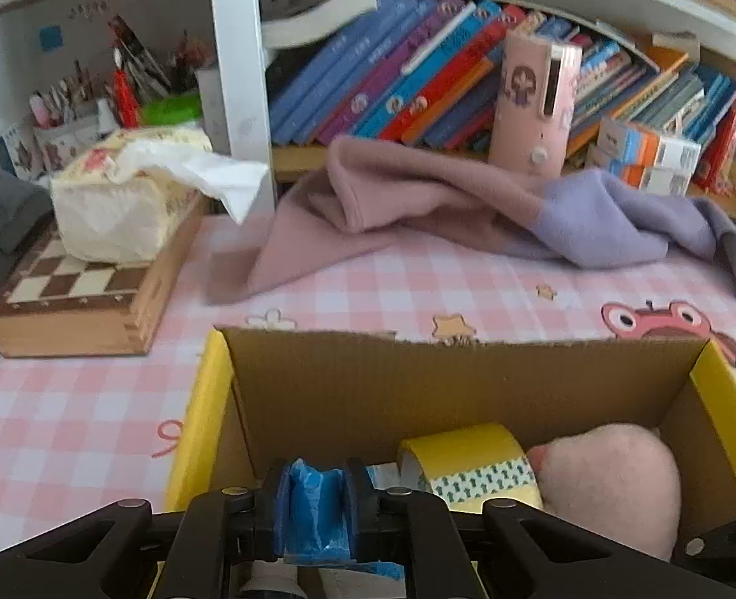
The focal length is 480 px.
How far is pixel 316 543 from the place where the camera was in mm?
113

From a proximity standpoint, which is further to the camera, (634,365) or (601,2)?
(601,2)

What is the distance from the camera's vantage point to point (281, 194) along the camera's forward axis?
1.666 feet

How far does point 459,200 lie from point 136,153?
0.277 meters

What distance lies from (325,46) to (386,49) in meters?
0.067

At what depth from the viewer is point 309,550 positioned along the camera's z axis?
4.43 inches

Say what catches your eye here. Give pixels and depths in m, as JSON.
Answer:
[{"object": "tissue pack", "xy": [120, 201], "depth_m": 0.303}, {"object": "wooden chessboard case", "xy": [82, 297], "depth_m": 0.310}, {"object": "cardboard box", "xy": [358, 381], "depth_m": 0.201}, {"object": "blue plastic packet", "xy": [313, 507], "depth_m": 0.117}]

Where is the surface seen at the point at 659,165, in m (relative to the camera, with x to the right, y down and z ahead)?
(0.366, -0.176, 0.501)

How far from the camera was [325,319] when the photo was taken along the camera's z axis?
1.219 ft

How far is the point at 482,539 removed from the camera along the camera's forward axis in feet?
0.279

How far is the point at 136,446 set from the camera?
269mm

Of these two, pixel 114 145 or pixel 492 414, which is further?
pixel 114 145

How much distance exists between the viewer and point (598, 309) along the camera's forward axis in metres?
0.401

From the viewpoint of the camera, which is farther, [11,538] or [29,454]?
[29,454]

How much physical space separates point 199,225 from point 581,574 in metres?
0.476

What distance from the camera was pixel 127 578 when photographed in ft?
0.211

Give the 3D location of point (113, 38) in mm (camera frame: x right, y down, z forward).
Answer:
(-339, -380, 526)

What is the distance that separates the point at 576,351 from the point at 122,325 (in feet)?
0.964
